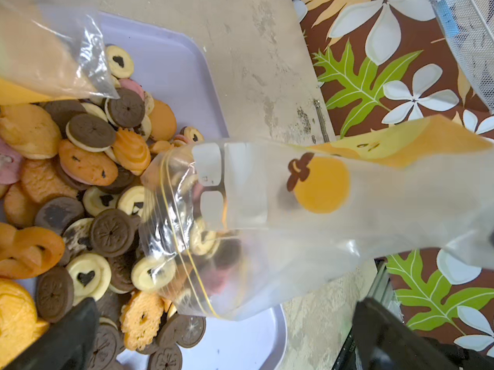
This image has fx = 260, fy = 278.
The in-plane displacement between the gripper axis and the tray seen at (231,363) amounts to 0.003 m to the right and 0.199 m down.
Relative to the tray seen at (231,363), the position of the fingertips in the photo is higher.
